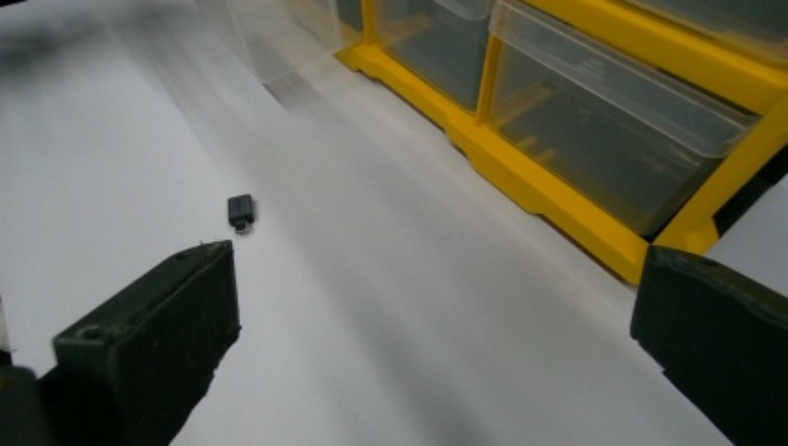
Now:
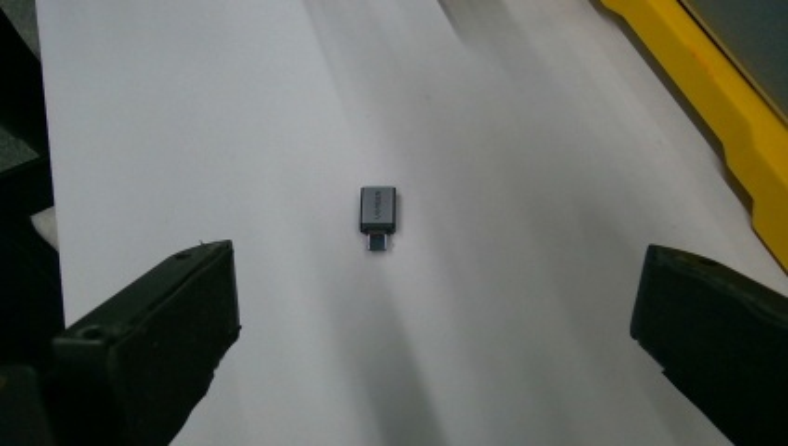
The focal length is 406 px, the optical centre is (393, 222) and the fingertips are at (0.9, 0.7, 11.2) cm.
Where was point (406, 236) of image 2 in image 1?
[262, 224]
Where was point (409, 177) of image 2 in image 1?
[261, 189]
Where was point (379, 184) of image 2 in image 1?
[239, 194]
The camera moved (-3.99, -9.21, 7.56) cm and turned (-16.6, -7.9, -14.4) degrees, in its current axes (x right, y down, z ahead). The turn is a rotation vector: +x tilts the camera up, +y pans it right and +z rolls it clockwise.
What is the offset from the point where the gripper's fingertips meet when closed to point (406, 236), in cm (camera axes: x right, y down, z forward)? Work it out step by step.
In image 1: (262, 224)
Lens distortion: small
Corrected for the turn = (262, 224) rotated by (16.6, 7.9, 14.4) degrees = (335, 79)
Shift in y = 79 − 236 = -157 px
Pixels from centre = 79 − 222 = -143 px
Depth = (focal length × move down − pixels from centre × move ahead) / shift = (406 × (-9.21) − (-143) × 7.56) / (-157) = (-3739.26 − (-1081.08)) / (-157) = -2658.18 / (-157) = 16.9 cm
Right of the camera = (x − centre x) × depth / focal length = (406 − 393) × 16.9 / 406 = 0.5 cm
Down from the camera = (y − centre y) × depth / focal length = (236 − 222) × 16.9 / 406 = 0.6 cm
From the fingertips = (right, down, depth) − fingertips = (0.5, 0.6, 16.9) − (0.9, 0.7, 11.2) = (-0.4, -0.1, 5.7) cm
Between the fingers? no
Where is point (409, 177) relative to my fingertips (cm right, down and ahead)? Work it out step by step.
In image 1: (261, 189)
Lens distortion: small
Corrected for the turn = (261, 189) rotated by (16.6, 7.9, 14.4) degrees = (341, 41)
Shift in y = 41 − 177 = -136 px
Pixels from centre = 41 − 222 = -181 px
Depth = (focal length × move down − pixels from centre × move ahead) / shift = (406 × (-9.21) − (-181) × 7.56) / (-136) = (-3739.26 − (-1368.36)) / (-136) = -2370.9 / (-136) = 17.4 cm
Right of the camera = (x − centre x) × depth / focal length = (409 − 393) × 17.4 / 406 = 0.7 cm
Down from the camera = (y − centre y) × depth / focal length = (177 − 222) × 17.4 / 406 = -1.9 cm
From the fingertips = (right, down, depth) − fingertips = (0.7, -1.9, 17.4) − (0.9, 0.7, 11.2) = (-0.2, -2.6, 6.2) cm
Between the fingers? no
